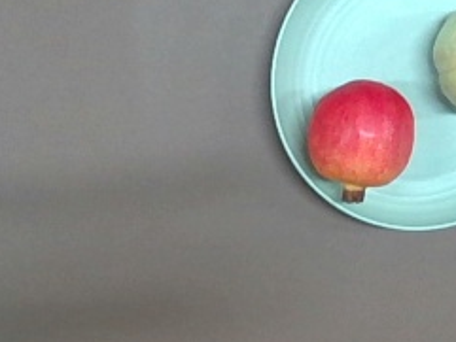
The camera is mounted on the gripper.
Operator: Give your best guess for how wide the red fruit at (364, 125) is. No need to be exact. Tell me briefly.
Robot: Probably around 79 mm.
